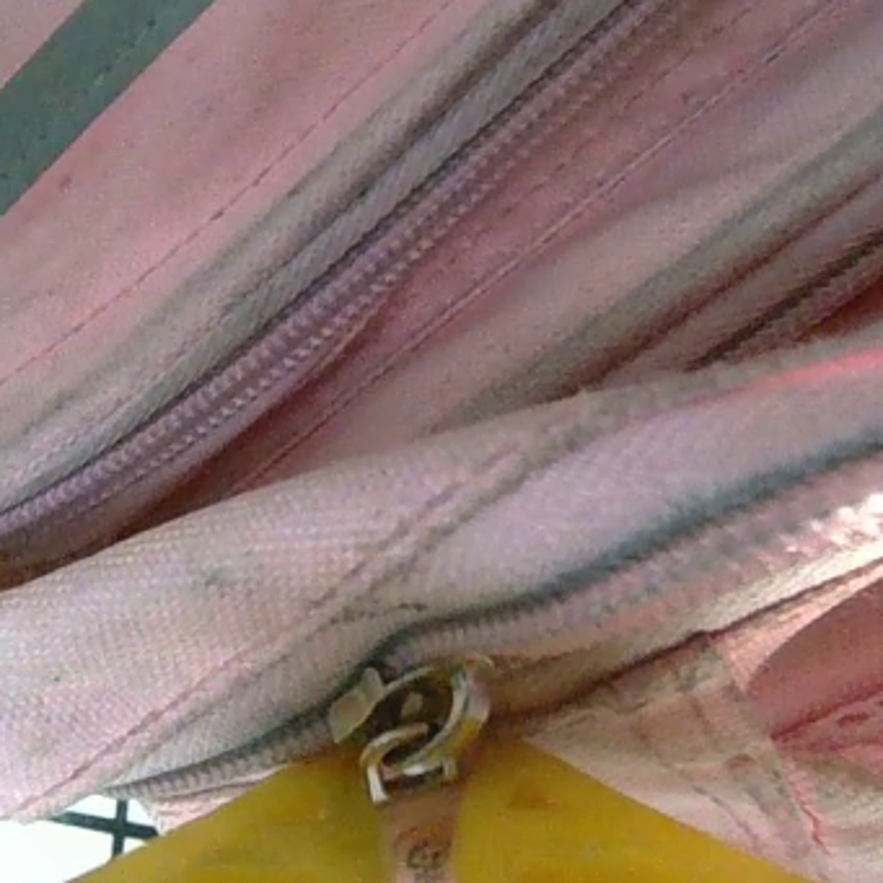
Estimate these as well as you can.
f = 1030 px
Q: where's the zip slider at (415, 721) relative to the fingertips? xyz in centimetres, axes x right, y down, z forward
A: 0.0, -1.1, -0.8
